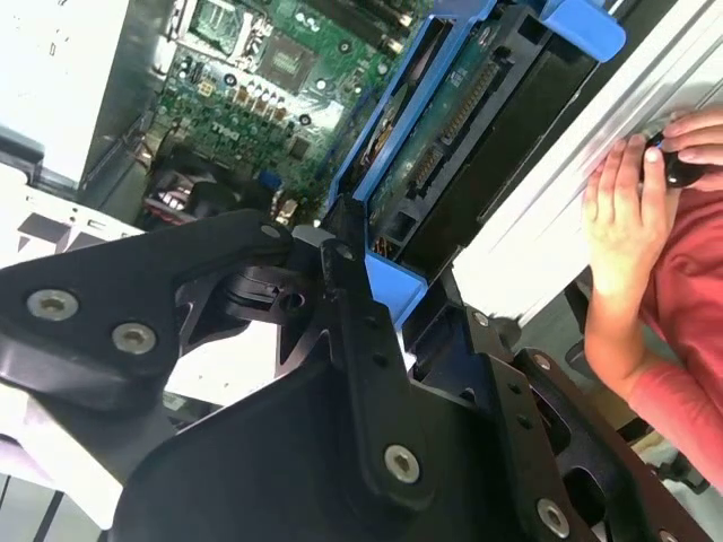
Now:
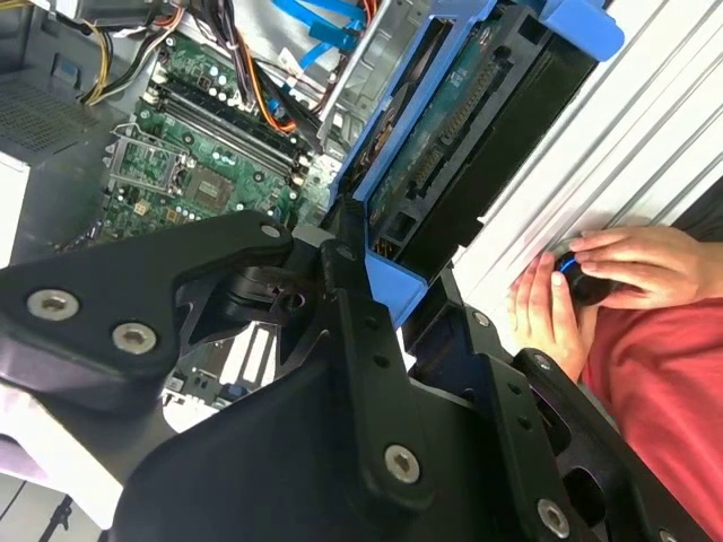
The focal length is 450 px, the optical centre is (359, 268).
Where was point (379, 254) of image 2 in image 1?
moved
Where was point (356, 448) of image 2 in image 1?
on the gripper
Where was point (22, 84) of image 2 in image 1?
out of view
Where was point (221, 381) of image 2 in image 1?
hidden
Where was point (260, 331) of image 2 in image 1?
hidden
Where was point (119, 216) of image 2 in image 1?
[176, 100]
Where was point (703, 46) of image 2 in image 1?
out of view
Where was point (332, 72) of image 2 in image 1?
out of view
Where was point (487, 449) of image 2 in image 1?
on the gripper
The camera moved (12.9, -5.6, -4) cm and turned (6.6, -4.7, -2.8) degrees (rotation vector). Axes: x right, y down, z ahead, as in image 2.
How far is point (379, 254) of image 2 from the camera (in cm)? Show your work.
Match in image 1: it moved, so can't triangulate
Depth ≈ 12.4 cm
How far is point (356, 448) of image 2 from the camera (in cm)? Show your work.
Match in image 1: it moves with the camera, so can't triangulate
Depth ≈ 6.3 cm
